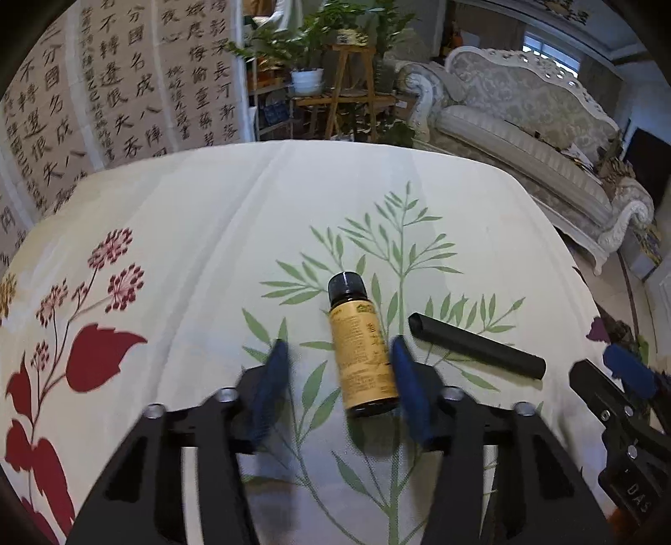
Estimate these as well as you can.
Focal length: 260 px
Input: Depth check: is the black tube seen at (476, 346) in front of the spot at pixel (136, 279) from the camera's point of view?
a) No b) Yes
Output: b)
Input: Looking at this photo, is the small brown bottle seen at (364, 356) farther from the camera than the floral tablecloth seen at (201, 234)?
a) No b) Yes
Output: a)
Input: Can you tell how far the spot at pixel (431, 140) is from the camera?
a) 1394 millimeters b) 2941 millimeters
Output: a)
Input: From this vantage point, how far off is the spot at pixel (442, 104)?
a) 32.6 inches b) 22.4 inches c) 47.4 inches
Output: c)
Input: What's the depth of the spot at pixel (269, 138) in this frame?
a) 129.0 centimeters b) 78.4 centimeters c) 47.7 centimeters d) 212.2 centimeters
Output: a)
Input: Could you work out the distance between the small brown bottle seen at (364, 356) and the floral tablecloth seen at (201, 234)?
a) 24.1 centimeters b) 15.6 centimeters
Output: b)
